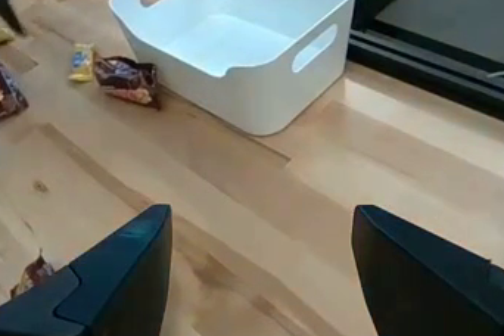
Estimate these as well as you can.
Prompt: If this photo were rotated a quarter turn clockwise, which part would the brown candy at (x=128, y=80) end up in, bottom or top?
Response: top

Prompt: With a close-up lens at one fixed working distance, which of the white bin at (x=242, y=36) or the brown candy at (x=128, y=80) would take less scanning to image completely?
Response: the brown candy

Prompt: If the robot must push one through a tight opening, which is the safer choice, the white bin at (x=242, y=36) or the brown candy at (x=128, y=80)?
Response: the brown candy

